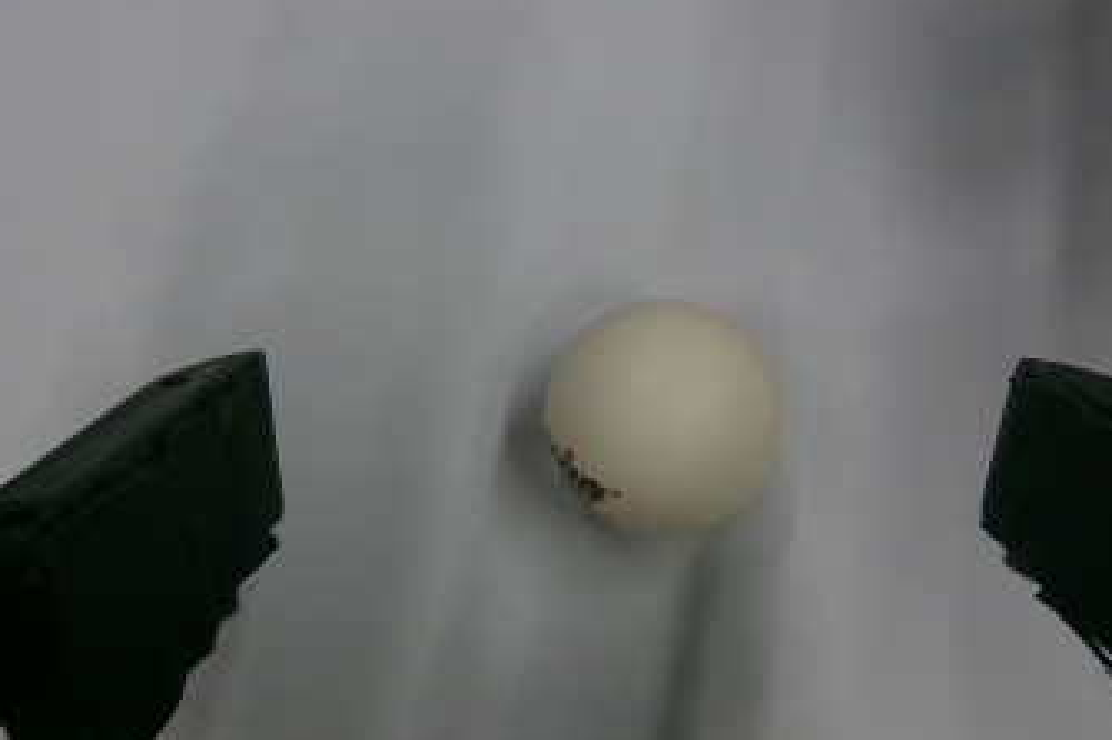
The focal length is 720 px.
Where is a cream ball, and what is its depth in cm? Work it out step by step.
Position in the image: (662, 416)
Opposite edges: (542, 419), (778, 419)
Size in pixels = 778 - 542 = 236 px
Actual size ≈ 3.8 cm
Depth = focal length · actual size / size in pixels = 720 · 3.8 / 236 = 11.6 cm
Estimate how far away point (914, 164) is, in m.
0.160
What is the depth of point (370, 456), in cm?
14.2
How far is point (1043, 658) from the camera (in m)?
0.134
